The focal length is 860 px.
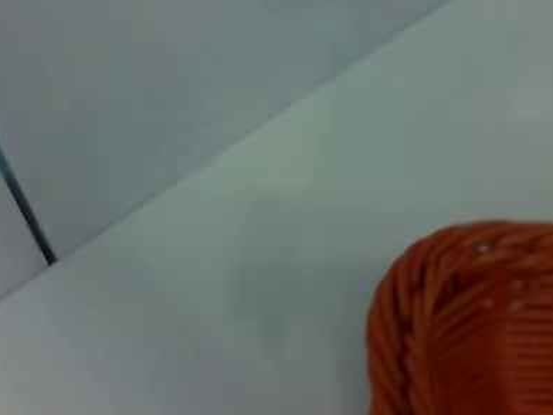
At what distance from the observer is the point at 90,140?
0.315 meters

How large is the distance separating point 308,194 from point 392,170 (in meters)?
0.038

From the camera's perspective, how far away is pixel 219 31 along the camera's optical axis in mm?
321

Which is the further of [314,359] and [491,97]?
[491,97]

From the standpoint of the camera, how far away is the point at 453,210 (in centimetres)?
36.1

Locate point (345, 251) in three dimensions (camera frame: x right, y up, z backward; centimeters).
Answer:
(2.8, -1.8, -35.3)

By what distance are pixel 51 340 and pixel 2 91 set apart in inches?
4.50

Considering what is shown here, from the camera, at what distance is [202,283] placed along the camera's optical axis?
0.349m

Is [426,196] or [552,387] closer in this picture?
[552,387]

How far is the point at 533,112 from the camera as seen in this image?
0.389 metres

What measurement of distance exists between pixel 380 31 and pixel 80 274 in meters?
0.179

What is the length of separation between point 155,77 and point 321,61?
101 mm

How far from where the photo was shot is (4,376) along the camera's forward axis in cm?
33.1

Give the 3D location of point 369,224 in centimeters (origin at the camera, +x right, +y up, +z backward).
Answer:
(3.8, -0.7, -36.0)

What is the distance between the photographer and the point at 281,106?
1.292ft

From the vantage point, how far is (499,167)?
37.2cm

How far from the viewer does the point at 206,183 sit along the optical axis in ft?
1.237

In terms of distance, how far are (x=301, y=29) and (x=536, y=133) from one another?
11.2 centimetres

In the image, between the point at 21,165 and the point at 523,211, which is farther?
the point at 523,211

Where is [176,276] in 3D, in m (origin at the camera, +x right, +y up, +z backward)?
(-0.041, -0.028, -0.351)

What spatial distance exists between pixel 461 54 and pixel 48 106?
20.9cm
